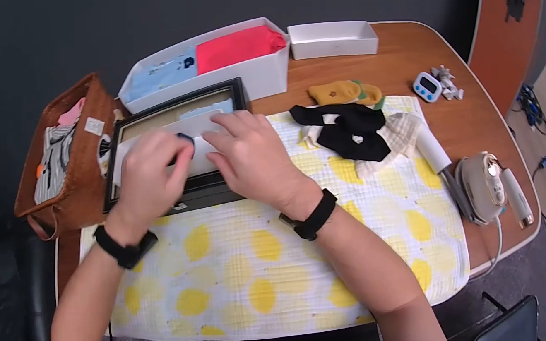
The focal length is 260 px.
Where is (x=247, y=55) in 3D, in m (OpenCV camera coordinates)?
(-0.050, -0.259, 0.527)

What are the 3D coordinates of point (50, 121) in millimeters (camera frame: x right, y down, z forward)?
(-694, -186, 568)

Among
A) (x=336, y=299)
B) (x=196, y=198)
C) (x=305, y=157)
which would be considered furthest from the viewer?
(x=305, y=157)

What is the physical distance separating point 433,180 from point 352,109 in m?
0.219

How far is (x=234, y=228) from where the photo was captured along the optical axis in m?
0.459

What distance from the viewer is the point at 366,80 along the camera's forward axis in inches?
22.08

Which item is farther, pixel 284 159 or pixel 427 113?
pixel 427 113

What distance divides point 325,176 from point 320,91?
0.671 ft

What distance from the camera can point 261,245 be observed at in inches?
17.26

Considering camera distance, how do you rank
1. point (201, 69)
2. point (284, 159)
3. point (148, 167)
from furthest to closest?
point (201, 69), point (284, 159), point (148, 167)

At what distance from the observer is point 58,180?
46.2 centimetres

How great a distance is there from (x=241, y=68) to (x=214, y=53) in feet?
0.361

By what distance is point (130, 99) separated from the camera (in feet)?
1.859

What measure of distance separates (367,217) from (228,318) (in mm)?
306

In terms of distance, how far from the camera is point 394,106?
1.737 ft

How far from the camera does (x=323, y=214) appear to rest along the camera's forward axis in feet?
1.016

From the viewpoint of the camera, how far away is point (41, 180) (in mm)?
474

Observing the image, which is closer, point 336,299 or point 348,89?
point 336,299

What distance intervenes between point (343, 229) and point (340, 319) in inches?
7.42

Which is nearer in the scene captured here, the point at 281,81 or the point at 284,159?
the point at 284,159

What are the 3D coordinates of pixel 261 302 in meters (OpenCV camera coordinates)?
(-0.016, 0.225, 0.394)

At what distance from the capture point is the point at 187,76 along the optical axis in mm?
571

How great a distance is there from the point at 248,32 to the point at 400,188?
1.632 ft
